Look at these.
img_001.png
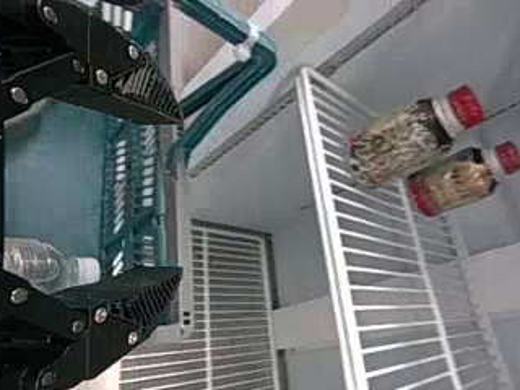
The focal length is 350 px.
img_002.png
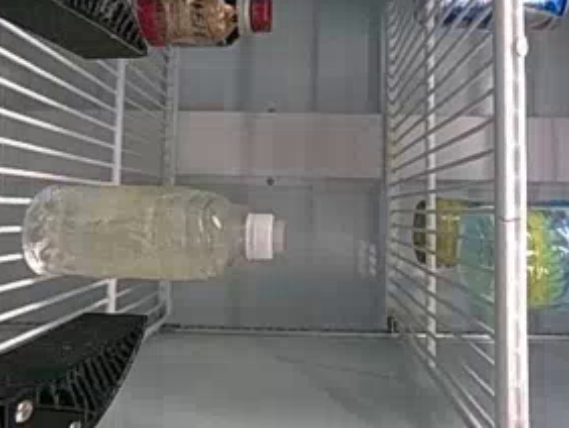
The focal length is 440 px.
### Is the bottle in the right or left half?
left

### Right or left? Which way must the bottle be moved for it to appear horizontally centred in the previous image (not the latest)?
left

